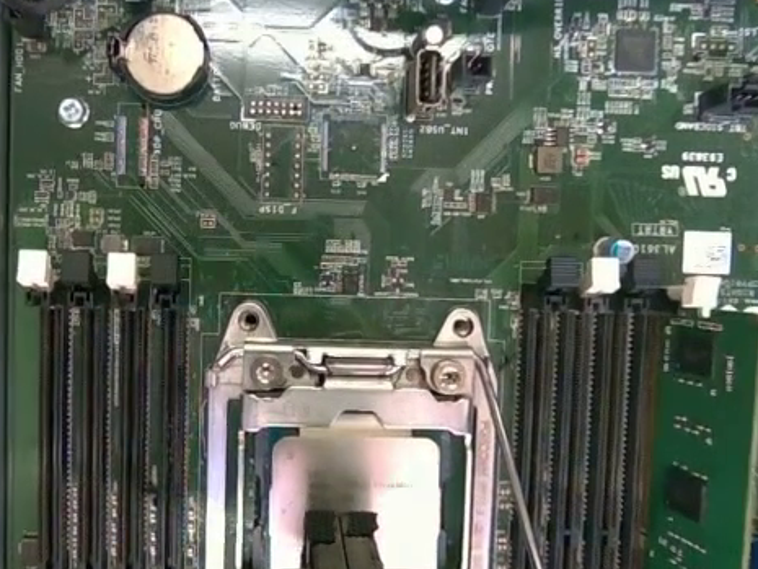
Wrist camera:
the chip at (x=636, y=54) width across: 11 millimeters
